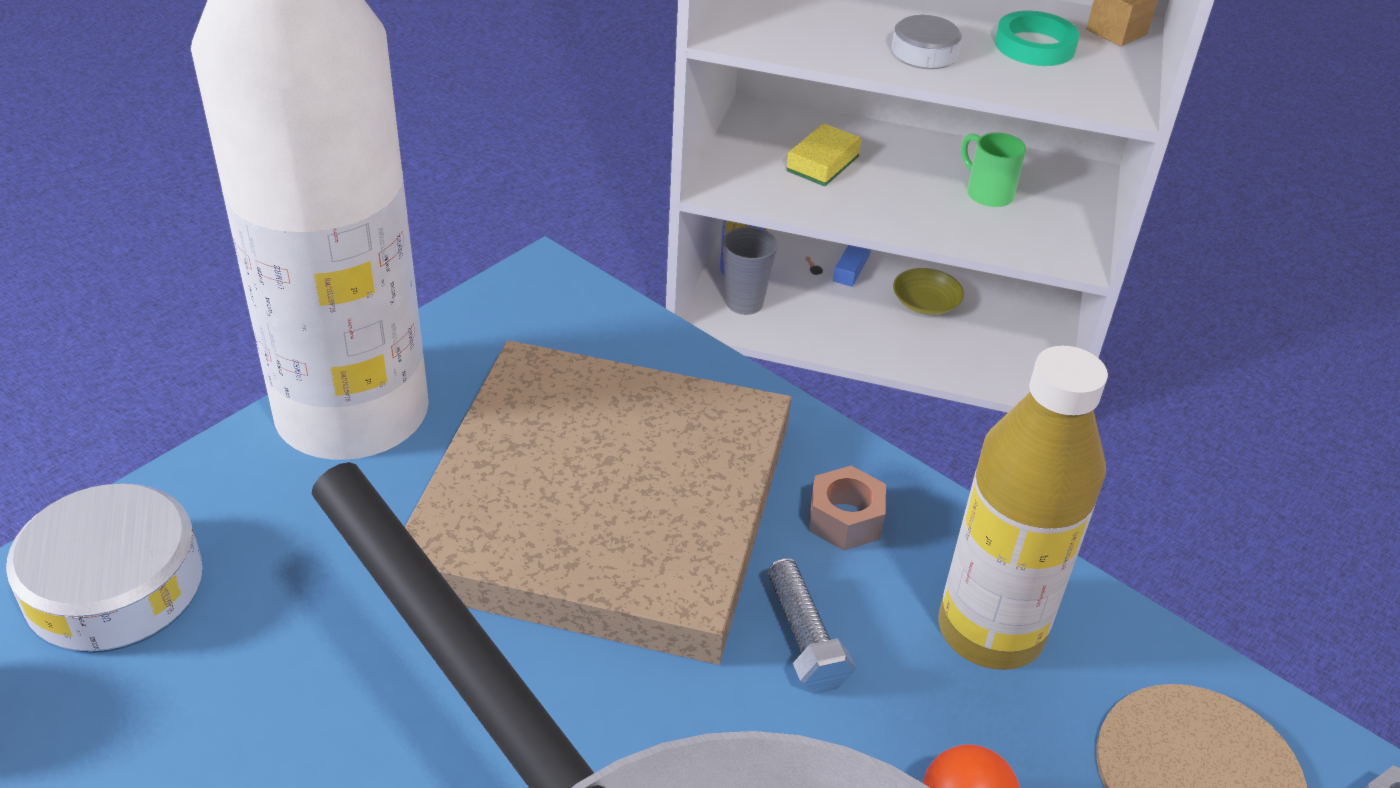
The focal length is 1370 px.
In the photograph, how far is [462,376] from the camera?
0.816m

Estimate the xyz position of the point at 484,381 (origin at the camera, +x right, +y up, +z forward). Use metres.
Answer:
(-0.128, 0.007, 0.814)

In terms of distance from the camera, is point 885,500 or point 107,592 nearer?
point 107,592

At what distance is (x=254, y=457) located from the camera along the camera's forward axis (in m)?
0.758

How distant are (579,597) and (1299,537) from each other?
56.25 inches

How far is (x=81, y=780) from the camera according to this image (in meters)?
0.607

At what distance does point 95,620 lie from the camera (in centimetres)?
63.8

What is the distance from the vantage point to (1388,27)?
2927mm

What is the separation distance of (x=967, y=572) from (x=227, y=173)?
1.310 ft

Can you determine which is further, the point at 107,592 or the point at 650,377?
the point at 650,377

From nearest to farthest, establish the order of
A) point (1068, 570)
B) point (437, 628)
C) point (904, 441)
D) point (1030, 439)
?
1. point (437, 628)
2. point (1030, 439)
3. point (1068, 570)
4. point (904, 441)

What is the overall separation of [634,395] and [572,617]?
0.497 feet

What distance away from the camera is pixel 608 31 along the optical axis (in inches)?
108.07

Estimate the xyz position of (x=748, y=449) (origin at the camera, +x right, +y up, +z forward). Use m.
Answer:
(0.026, -0.030, 0.746)

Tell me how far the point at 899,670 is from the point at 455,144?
1.907 metres

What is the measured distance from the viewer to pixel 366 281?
0.689 metres

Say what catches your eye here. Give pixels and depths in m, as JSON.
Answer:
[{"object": "nut", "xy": [845, 522], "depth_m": 0.716}, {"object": "box", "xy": [604, 498], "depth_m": 0.714}]

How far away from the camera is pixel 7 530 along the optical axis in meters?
1.709
